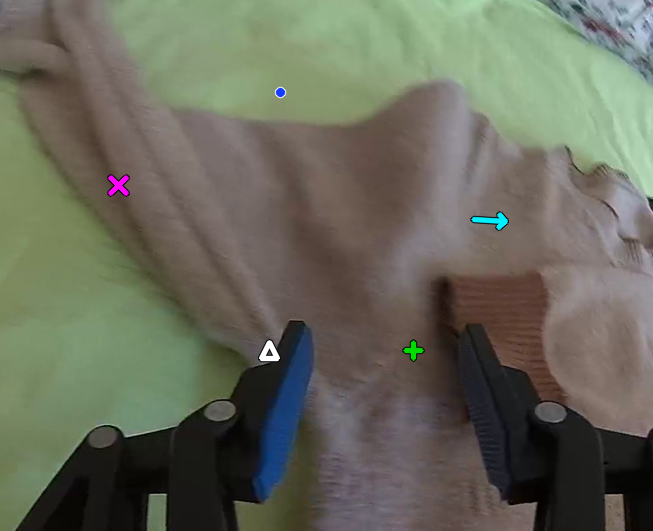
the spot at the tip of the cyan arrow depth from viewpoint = 220 millimeters
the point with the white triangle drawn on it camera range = 139 millimeters
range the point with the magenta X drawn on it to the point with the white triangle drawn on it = 85 millimeters
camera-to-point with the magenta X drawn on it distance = 145 millimeters
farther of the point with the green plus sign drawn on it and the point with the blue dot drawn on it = the point with the blue dot drawn on it
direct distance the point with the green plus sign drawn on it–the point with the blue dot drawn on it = 167 millimeters
